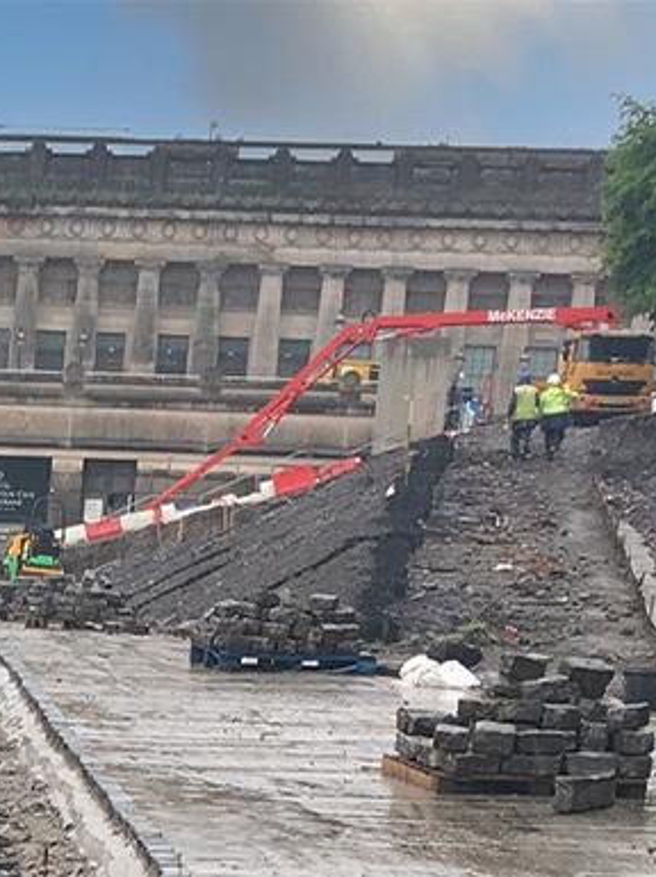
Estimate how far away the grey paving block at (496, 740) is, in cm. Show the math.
Edges: (471, 735), (515, 742)
Actual span: about 26.0 cm
Span in the image = sqrt((515 - 471)^2 + (742 - 735)^2) = 45 px
Focal length: about 1510 px
Depth = focal length * actual span / span in the image = 1510 * 26.0 / 45 = 872.4 cm
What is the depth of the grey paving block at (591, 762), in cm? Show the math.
Edges: (564, 764), (618, 764)
Actual span: about 31.2 cm
Span in the image = 618 - 564 = 54 px
Depth = focal length * actual span / span in the image = 1510 * 31.2 / 54 = 872.4 cm
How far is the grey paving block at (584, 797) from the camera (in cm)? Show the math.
Edges: (552, 795), (615, 794)
Actual span: about 36.2 cm
Span in the image = sqrt((615 - 552)^2 + (795 - 794)^2) = 63 px
Depth = focal length * actual span / span in the image = 1510 * 36.2 / 63 = 867.7 cm
